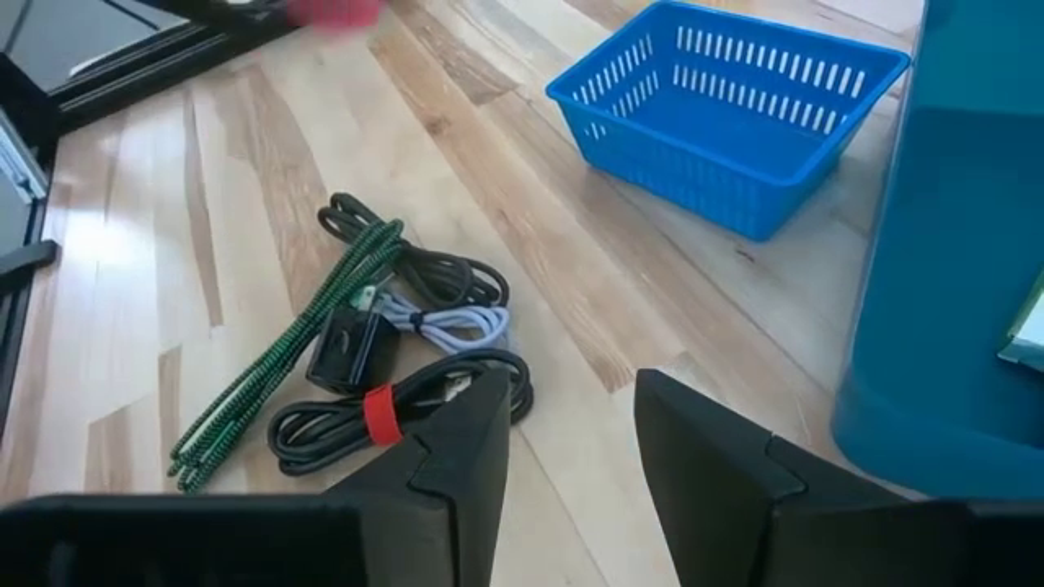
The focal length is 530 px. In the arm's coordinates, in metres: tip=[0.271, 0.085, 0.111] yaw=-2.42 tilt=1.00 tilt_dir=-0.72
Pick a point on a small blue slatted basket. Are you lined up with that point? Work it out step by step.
Small blue slatted basket: at (715, 103)
Going straight down, the gripper lands at: (616, 529)
Error right in the image ≈ 0.092 m
Error up in the image ≈ 0.261 m
Image right, in the arm's axes = (cos(yaw), sin(yaw)) = (cos(-2.42), sin(-2.42)) = (-0.751, -0.661)
Image up, in the arm's axes = (-sin(yaw), cos(yaw)) = (0.661, -0.751)
Move = error right × image right + error up × image up = 0.092 × (-0.751, -0.661) + 0.261 × (0.661, -0.751) = (0.103, -0.257) m
Target = tip + move = (0.271, 0.085) + (0.103, -0.257) = (0.374, -0.172) m
Distance to move = √(0.103² + (-0.257)²) = 0.277 m
Lined up (within 0.02 m)? 0.277 ≥ 0.02, so no
